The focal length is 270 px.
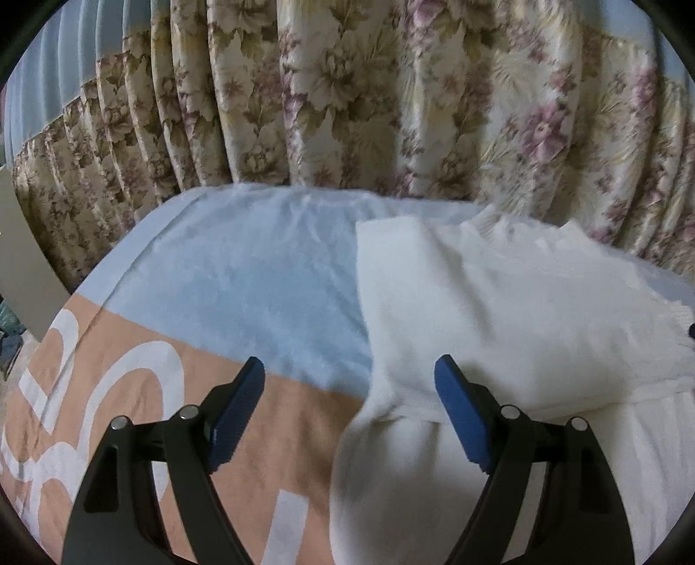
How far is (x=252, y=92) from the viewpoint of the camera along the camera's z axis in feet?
1.343

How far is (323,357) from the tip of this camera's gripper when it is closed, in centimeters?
3.1

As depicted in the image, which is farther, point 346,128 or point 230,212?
point 346,128

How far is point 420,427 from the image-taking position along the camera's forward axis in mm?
116

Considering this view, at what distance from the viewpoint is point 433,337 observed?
0.145m

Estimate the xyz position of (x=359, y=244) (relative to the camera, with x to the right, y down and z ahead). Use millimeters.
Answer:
(9, -32, 206)

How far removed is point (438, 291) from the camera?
159 mm

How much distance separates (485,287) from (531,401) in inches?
3.79

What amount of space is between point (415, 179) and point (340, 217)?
0.277 meters

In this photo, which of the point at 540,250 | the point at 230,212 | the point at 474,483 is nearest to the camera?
the point at 474,483

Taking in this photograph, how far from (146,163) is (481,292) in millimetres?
738

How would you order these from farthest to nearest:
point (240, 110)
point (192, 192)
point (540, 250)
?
1. point (240, 110)
2. point (192, 192)
3. point (540, 250)

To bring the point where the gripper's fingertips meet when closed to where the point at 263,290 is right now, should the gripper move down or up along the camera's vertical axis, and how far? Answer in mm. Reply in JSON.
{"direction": "up", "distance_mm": 31}

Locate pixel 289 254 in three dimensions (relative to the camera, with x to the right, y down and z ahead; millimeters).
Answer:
(-49, -26, 223)

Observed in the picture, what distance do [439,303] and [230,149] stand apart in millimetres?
529

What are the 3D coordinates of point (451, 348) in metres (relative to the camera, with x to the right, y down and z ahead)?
(0.059, 0.036, 0.142)

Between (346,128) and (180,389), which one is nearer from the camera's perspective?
(180,389)

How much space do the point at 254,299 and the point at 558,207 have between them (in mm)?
616

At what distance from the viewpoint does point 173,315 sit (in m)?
0.176

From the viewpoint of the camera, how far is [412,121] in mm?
392

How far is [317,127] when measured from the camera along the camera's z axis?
392mm

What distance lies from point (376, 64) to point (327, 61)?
0.118 m

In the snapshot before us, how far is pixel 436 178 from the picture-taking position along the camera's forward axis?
46.6 centimetres

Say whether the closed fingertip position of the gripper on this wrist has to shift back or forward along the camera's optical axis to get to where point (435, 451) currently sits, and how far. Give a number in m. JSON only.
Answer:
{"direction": "back", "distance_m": 0.022}

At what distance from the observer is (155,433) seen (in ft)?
0.184

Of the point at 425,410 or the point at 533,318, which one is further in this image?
the point at 533,318

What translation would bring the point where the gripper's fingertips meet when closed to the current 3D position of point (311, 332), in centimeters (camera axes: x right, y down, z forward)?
(-2.3, -0.4, 3.9)
